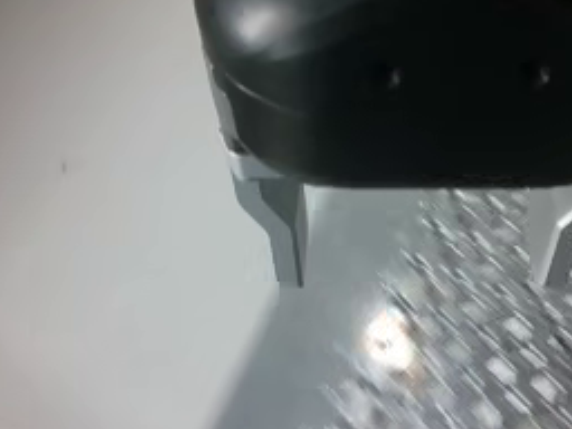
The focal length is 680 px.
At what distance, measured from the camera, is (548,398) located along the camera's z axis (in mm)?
267

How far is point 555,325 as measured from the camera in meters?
0.279

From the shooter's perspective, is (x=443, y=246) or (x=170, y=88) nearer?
(x=443, y=246)

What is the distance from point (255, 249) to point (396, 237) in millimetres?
73

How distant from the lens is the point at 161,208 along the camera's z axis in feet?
1.241

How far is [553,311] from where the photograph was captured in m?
0.282

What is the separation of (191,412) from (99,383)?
54 millimetres

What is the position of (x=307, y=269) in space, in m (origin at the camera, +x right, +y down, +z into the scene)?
(0.010, 0.027, 0.331)

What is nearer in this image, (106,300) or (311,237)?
(311,237)

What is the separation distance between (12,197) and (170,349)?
0.149 metres

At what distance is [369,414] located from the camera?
290 mm

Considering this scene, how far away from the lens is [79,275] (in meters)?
0.378

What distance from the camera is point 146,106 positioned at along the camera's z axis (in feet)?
1.364

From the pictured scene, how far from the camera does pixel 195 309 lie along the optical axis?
0.344 metres

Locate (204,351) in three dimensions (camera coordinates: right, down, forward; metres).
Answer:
(-0.039, 0.066, 0.332)

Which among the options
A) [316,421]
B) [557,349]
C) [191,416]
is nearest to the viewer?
[557,349]

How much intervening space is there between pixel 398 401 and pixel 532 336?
6.4 cm

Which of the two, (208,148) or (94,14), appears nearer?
(208,148)

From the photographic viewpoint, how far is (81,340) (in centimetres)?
36.0

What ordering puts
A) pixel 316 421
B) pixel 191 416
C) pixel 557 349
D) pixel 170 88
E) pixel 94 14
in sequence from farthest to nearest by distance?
pixel 94 14, pixel 170 88, pixel 191 416, pixel 316 421, pixel 557 349

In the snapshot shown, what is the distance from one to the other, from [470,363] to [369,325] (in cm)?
4.9

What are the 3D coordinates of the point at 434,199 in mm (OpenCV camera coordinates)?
(72, -7, 324)

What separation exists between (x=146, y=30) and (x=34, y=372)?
217mm
